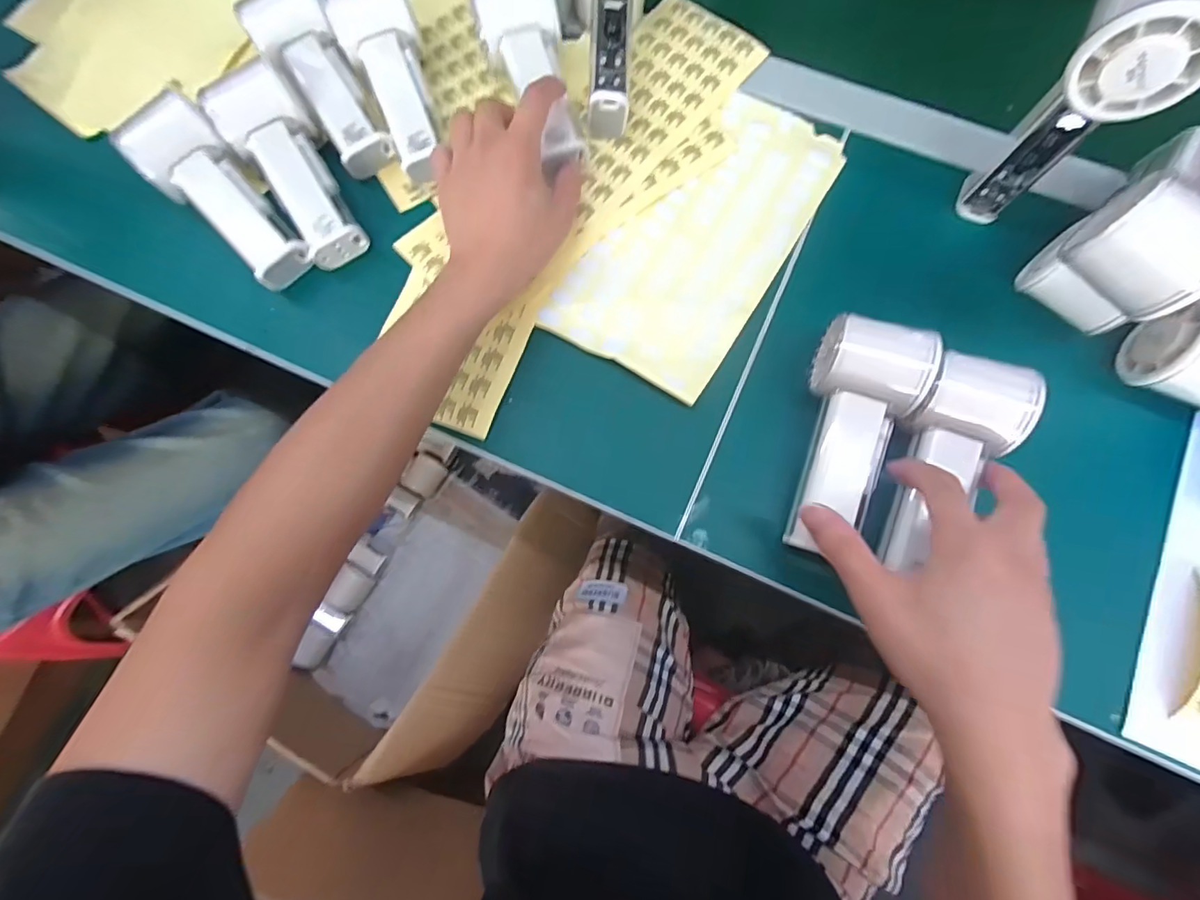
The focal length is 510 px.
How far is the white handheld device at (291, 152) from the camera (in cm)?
36.3
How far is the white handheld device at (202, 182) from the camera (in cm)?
36.4
